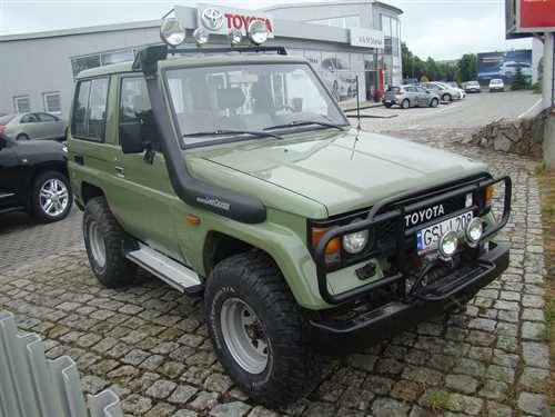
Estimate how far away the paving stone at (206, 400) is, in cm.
335.4
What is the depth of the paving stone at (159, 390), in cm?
354.1
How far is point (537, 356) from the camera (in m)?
3.598
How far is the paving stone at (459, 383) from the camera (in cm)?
334.6
